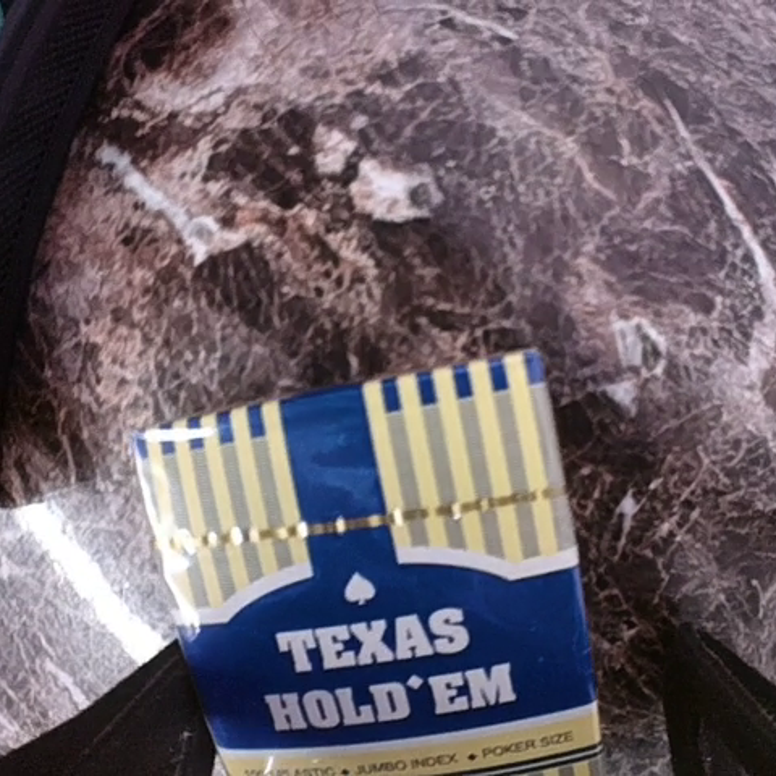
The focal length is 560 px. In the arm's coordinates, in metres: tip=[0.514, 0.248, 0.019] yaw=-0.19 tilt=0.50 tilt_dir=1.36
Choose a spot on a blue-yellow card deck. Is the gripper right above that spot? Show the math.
Blue-yellow card deck: pixel (367, 540)
Where the gripper would land: (442, 670)
Gap right in the image ~ -0.011 m
Gap up in the image ~ 0.029 m
Image right, in the arm's axes = (cos(yaw), sin(yaw)) = (cos(-0.19), sin(-0.19)) = (0.982, -0.189)
Image up, in the arm's axes = (-sin(yaw), cos(yaw)) = (0.189, 0.982)
Move = gap right * image right + gap up * image up = -0.011 * (0.982, -0.189) + 0.029 * (0.189, 0.982) = (-0.005, 0.031) m
New position = tip + move = (0.514, 0.248) + (-0.005, 0.031) = (0.509, 0.279) m
Distance to move = sqrt((-0.005)**2 + 0.031**2) = 0.031 m
Lined up (within 0.02 m)? 0.031 >= 0.02, so no
